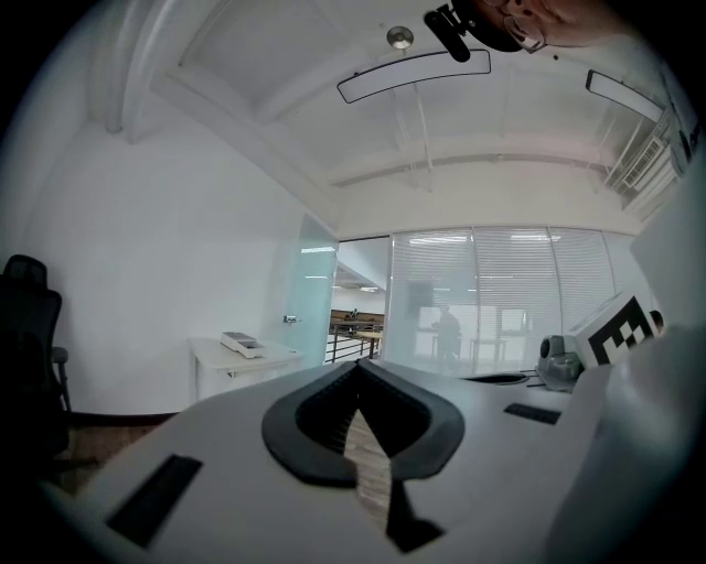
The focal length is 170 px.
Operator: does the small white box at (243, 346) sit further than 2 m away from the lens
Answer yes or no.
Robot: no
Operator: What's the range from the camera to the spot at pixel (436, 339)? Roughly is fine. Tell me briefly.
Robot: Approximately 1.8 m.
Operator: what is distance of the spot at pixel (472, 340) to the camera
Roughly is fine. Answer in a sentence.
Robot: I'd estimate 1.6 m.
Operator: dist the spot at pixel (456, 326) to the small white box at (243, 346)? Roughly is fine. Tell me briefly.
Robot: Looks like 2.1 m.
Operator: Please determine whether the spot at pixel (456, 326) is closer to the camera than the spot at pixel (409, 190). Answer yes or no.
Robot: yes
Operator: How far back from the lens is the spot at pixel (469, 212)? Roughly is fine. Tell me briefly.
Robot: 1.9 m, roughly.
Operator: what depth is the spot at pixel (481, 294) at
Roughly is fine. Tell me briefly.
Robot: 1.7 m from the camera.
Operator: the depth at the spot at pixel (455, 362)? Roughly is fine. Answer in a sentence.
Robot: It's about 1.6 m away.
